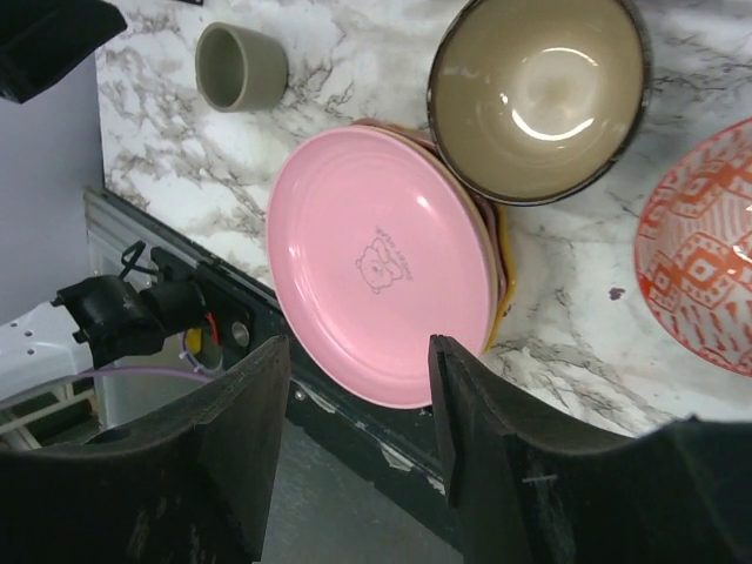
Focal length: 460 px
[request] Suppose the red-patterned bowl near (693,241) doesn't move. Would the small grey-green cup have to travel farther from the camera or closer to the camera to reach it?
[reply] closer
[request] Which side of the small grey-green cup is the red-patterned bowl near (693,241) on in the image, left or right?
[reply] right
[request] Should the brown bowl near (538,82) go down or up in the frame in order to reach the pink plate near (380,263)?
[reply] down
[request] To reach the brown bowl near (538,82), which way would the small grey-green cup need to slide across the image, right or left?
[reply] right
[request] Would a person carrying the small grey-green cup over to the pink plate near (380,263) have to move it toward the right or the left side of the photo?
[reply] right
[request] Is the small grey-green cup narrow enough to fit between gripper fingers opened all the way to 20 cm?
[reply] yep
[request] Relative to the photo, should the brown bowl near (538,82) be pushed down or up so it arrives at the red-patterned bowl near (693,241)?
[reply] down
